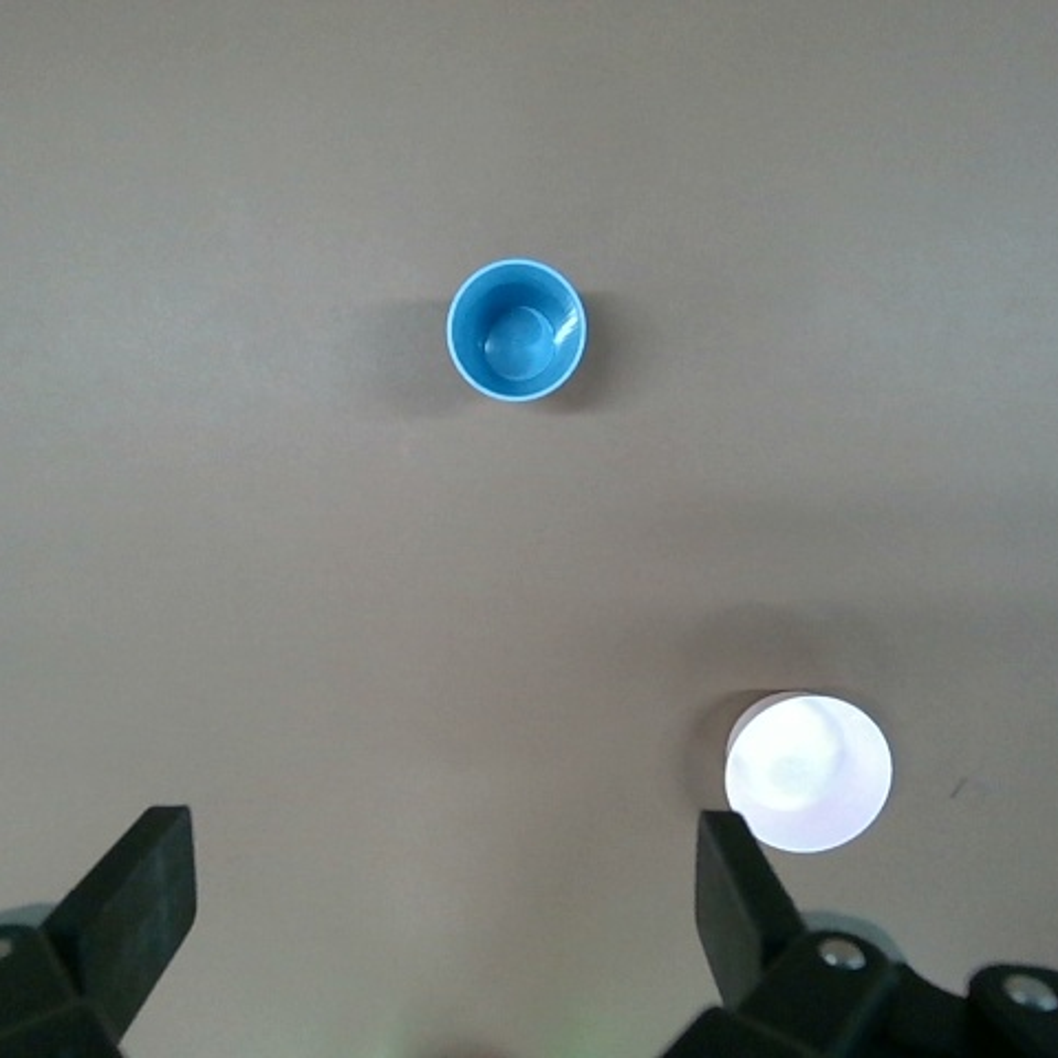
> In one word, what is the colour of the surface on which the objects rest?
Grey
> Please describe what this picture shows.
The picture shows a blue cup and a white cup on a plain greyish-beige surface, with the dark jaws of a gripper visible along the lower edge.
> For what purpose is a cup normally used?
Holding drinks
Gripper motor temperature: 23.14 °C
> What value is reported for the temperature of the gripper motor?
23.14 °C
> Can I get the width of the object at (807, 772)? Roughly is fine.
~12 centimetres
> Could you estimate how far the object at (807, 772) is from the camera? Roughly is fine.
~65 centimetres
